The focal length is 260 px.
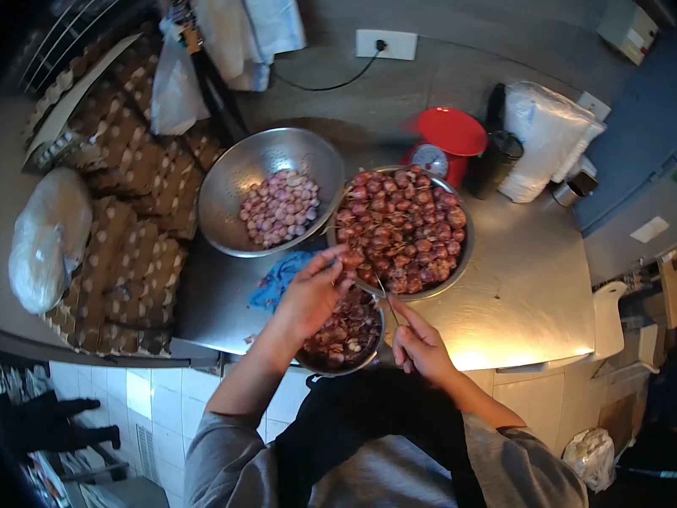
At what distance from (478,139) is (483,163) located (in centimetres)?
6.4

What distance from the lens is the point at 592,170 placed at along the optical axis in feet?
1.423

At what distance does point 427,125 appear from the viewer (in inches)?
20.29

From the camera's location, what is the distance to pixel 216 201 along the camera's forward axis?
568 mm

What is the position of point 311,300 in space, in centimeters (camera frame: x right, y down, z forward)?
(-3.5, 5.9, 32.7)

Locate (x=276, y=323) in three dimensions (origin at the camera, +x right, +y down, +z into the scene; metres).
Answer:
(-0.081, 0.090, 0.323)

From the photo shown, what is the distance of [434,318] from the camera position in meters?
0.545

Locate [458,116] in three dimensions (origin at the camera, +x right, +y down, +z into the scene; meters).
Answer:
(0.274, -0.325, 0.497)

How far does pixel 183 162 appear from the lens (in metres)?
0.543

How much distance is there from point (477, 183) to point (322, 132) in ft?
1.466

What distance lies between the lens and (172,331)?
1.742 ft

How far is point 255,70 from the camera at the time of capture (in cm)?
45.0

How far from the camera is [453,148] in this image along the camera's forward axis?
51.5 cm

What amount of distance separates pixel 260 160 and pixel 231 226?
186 mm

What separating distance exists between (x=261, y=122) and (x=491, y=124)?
62.8 centimetres

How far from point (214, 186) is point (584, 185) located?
1023 millimetres

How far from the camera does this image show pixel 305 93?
0.550m
